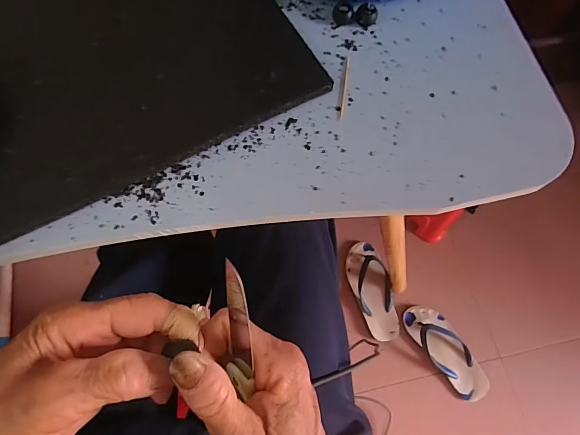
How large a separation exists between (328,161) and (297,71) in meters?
0.08

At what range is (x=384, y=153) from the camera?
286 millimetres

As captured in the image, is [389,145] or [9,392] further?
[389,145]

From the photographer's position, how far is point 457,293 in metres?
1.02

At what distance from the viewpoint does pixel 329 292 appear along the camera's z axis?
393 millimetres

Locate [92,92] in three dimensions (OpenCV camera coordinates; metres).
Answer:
(-0.154, -0.098, 0.299)

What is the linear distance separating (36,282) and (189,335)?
992 millimetres

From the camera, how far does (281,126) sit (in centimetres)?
29.7

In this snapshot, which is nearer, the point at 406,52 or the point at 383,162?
the point at 383,162

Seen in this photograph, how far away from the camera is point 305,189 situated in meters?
0.28

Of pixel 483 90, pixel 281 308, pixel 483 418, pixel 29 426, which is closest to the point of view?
pixel 29 426

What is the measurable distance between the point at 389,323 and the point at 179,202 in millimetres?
773

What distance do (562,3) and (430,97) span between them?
112.9 cm

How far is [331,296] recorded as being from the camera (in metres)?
0.40

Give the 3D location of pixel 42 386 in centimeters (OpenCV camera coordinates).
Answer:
(-10.4, 7.1, 16.1)

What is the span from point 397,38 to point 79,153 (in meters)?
0.27

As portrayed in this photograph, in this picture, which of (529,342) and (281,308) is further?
(529,342)

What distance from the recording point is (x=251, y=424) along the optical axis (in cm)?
18.5

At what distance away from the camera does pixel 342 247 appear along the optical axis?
39.08 inches

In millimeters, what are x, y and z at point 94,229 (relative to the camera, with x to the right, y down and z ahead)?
(-137, 8, 269)

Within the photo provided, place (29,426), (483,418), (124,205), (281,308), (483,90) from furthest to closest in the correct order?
(483,418)
(281,308)
(483,90)
(124,205)
(29,426)

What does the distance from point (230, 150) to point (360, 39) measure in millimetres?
148

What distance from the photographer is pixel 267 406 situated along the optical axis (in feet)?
0.63
